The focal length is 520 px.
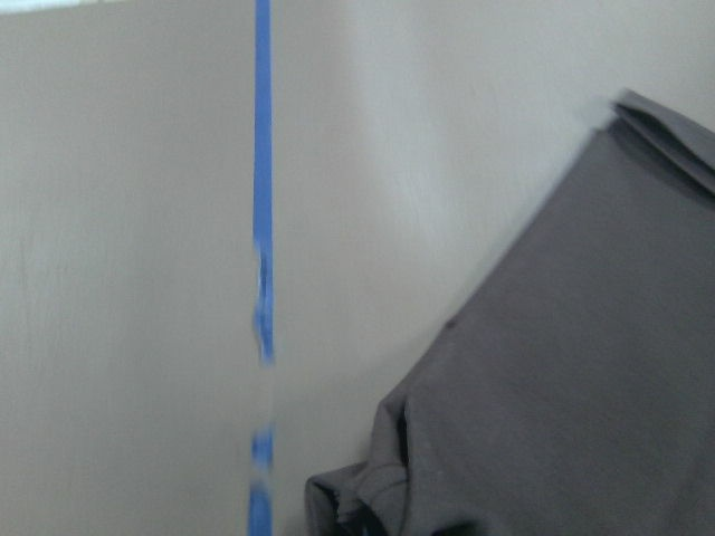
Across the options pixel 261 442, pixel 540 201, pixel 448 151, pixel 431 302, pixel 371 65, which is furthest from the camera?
pixel 371 65

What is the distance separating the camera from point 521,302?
0.278 m

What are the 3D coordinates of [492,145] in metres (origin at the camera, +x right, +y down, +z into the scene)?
(0.087, -0.082, 0.339)

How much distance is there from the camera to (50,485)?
0.847 feet

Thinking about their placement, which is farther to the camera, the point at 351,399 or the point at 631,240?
the point at 631,240

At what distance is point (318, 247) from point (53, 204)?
0.162m

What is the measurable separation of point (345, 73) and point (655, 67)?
22.5cm

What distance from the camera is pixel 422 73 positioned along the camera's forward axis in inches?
14.36

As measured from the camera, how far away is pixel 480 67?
37.3 cm

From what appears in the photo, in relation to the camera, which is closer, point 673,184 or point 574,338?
point 574,338

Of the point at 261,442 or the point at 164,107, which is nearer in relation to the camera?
the point at 261,442

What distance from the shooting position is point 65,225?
30.7 centimetres

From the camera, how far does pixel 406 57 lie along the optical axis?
369 millimetres

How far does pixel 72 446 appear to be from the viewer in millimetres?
267

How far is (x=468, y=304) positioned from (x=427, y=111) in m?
0.143

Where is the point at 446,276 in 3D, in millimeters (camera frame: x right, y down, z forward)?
(50, 3, 295)

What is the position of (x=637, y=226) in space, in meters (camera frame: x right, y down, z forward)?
(0.162, -0.026, 0.301)

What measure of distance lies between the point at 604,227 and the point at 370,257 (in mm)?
137

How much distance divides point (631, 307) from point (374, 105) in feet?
0.657

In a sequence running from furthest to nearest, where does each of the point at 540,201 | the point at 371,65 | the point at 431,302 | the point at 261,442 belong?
the point at 371,65, the point at 540,201, the point at 431,302, the point at 261,442

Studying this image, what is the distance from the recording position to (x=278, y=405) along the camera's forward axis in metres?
0.268

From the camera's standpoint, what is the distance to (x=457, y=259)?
300 millimetres

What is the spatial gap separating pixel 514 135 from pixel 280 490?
0.845ft
